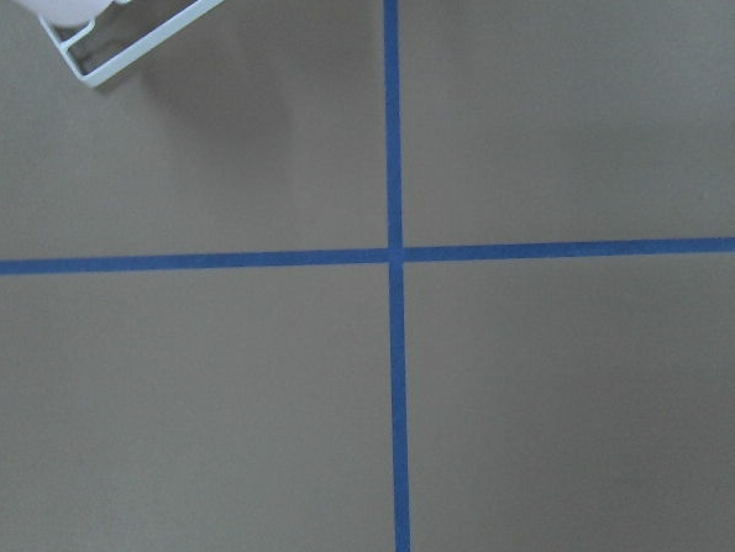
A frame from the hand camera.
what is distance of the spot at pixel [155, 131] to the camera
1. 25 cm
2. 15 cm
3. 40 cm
3
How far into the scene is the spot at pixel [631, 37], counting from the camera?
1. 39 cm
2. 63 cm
1
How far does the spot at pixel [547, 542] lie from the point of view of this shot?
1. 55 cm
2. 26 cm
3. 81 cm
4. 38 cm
4
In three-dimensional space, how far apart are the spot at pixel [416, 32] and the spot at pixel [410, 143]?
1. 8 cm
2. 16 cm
1
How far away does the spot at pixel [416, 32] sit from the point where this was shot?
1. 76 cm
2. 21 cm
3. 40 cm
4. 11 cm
3
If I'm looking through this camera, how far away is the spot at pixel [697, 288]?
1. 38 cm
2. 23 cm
1
